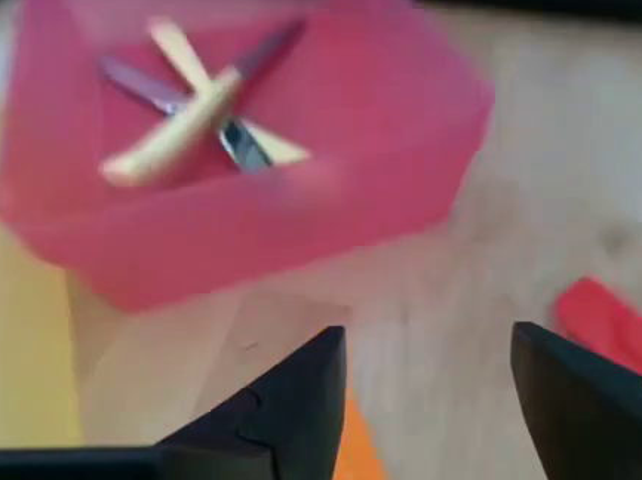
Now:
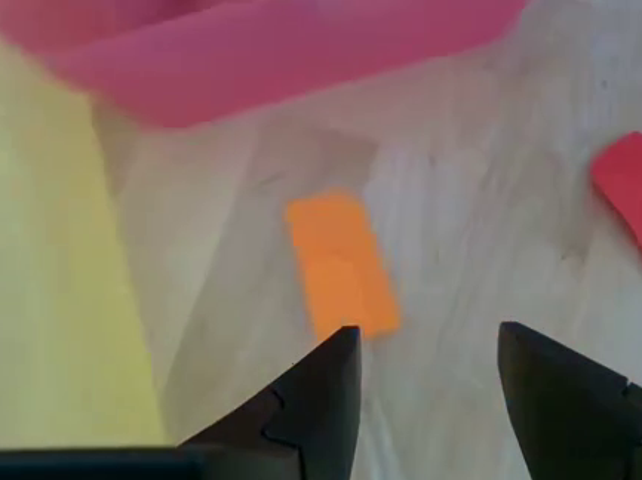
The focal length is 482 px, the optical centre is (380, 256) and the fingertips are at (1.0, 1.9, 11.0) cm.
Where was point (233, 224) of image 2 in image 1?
[208, 390]
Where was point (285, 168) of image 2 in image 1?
[263, 335]
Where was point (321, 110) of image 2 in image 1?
[296, 283]
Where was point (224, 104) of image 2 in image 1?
[205, 280]
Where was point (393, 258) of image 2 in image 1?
[373, 410]
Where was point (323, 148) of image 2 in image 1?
[300, 314]
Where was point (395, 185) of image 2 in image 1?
[370, 342]
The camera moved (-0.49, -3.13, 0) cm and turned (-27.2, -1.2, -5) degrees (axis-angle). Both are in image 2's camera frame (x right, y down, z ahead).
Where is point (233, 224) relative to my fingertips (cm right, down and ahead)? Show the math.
Match in image 1: (208, 390)
Lens distortion: small
Without the rotation = (208, 390) rotated by (27.2, 1.2, 5) degrees = (220, 142)
Parallax in y = 142 - 224 = -82 px
Pixels from centre = 142 - 256 = -114 px
Depth = (focal length · move down - pixels from centre · move ahead) / parallax = (482 · (-3.13) - (-114) · 0) / (-82) = (-1508.66 - 0) / (-82) = -1508.66 / (-82) = 18.4 cm
Right of the camera = (x - centre x) · depth / focal length = (233 - 380) · 18.4 / 482 = -5.6 cm
Down from the camera = (y - centre y) · depth / focal length = (224 - 256) · 18.4 / 482 = -1.2 cm
From the fingertips = (right, down, depth) - fingertips = (-5.6, -1.2, 18.4) - (1.0, 1.9, 11.0) = (-6.6, -3.1, 7.4) cm
Between the fingers? no
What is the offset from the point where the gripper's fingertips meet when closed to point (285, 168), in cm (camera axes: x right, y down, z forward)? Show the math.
Match in image 1: (263, 335)
Lens distortion: small
Without the rotation = (263, 335) rotated by (27.2, 1.2, 5) degrees = (273, 90)
Parallax in y = 90 - 168 = -78 px
Pixels from centre = 90 - 256 = -166 px
Depth = (focal length · move down - pixels from centre · move ahead) / parallax = (482 · (-3.13) - (-166) · 0) / (-78) = (-1508.66 - 0) / (-78) = -1508.66 / (-78) = 19.3 cm
Right of the camera = (x - centre x) · depth / focal length = (285 - 380) · 19.3 / 482 = -3.8 cm
Down from the camera = (y - centre y) · depth / focal length = (168 - 256) · 19.3 / 482 = -3.5 cm
From the fingertips = (right, down, depth) - fingertips = (-3.8, -3.5, 19.3) - (1.0, 1.9, 11.0) = (-4.8, -5.4, 8.3) cm
Between the fingers? no
